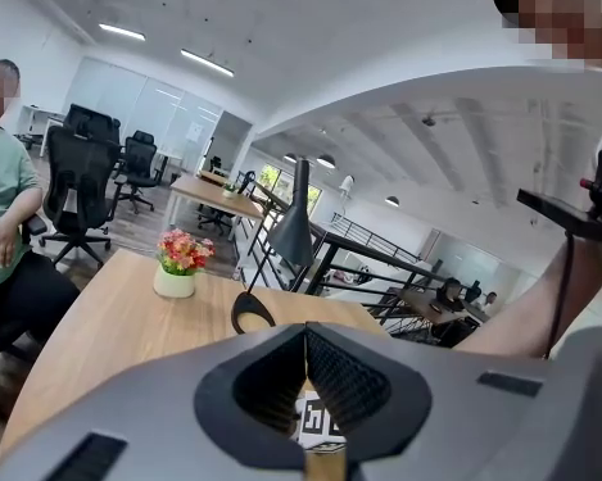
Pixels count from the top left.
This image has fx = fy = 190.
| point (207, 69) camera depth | 3.44 meters |
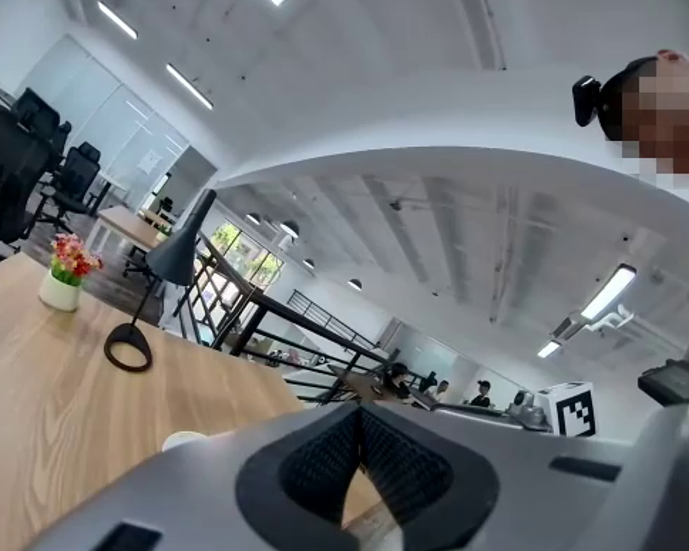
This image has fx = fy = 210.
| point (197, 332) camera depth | 1.50 meters |
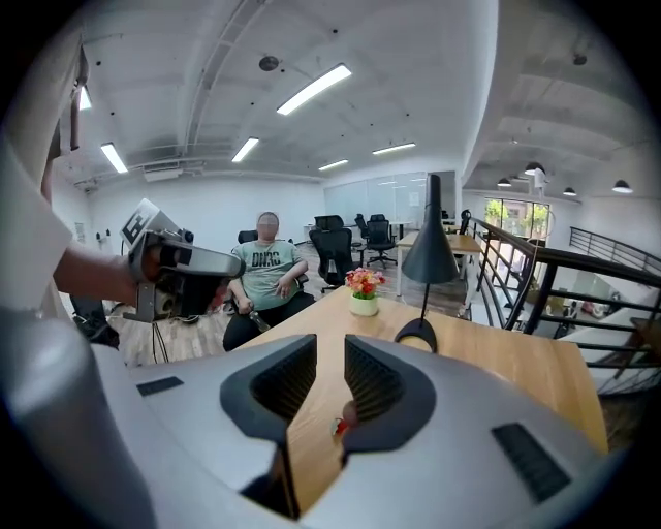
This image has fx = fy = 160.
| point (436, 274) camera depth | 0.30 meters |
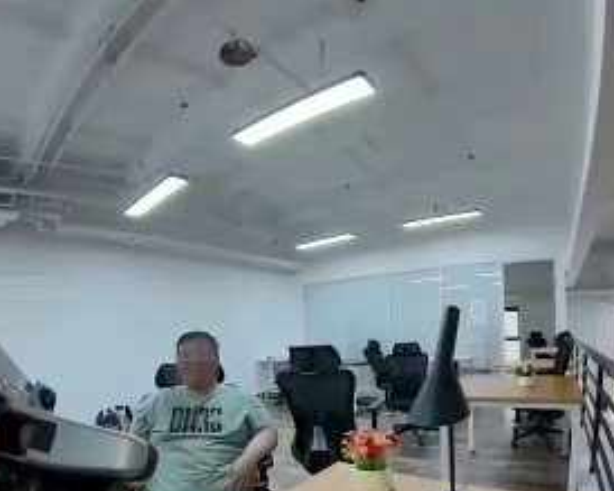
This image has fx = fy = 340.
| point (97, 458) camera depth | 0.18 meters |
